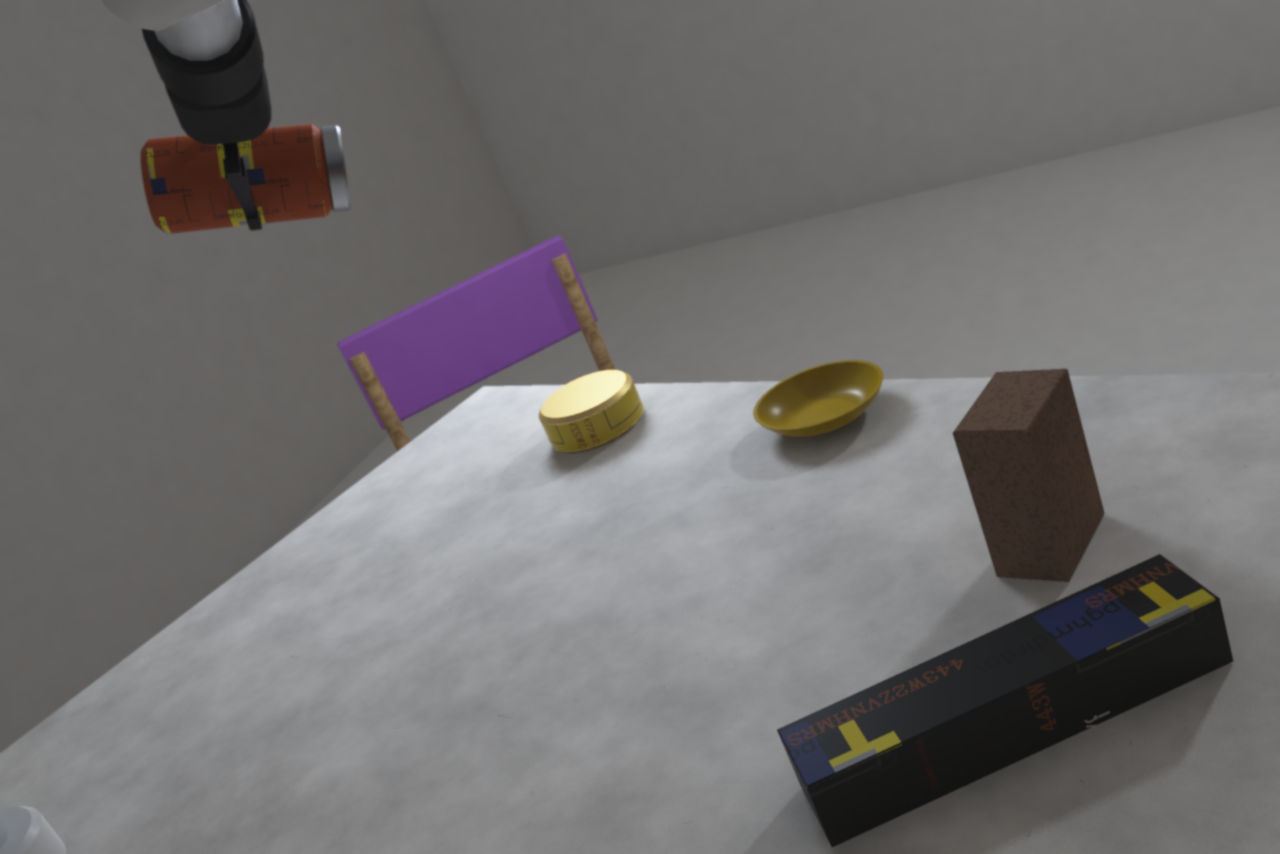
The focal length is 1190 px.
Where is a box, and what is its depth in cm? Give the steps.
Pixel: (1005, 696)
Edge pixels: (802, 789), (1218, 597)
Size in the image = √((1218 - 802)² + (789 - 597)²) = 458 px
Actual size ≈ 19.4 cm
Depth = focal length · actual size / size in the image = 1190 · 19.4 / 458 = 50.4 cm
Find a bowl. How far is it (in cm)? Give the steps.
Pixel: (819, 398)
Edge pixels: (756, 420), (882, 378)
Size in the image = √((882 - 756)² + (420 - 378)²) = 133 px
Actual size ≈ 9.6 cm
Depth = focal length · actual size / size in the image = 1190 · 9.6 / 133 = 85.9 cm
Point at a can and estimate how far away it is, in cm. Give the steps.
Pixel: (591, 411)
Edge pixels: (546, 432), (636, 391)
Size in the image = √((636 - 546)² + (432 - 391)²) = 99 px
Actual size ≈ 8.1 cm
Depth = focal length · actual size / size in the image = 1190 · 8.1 / 99 = 97.4 cm
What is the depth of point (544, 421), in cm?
98.4
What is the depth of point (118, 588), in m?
3.163
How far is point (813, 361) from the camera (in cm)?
333.2
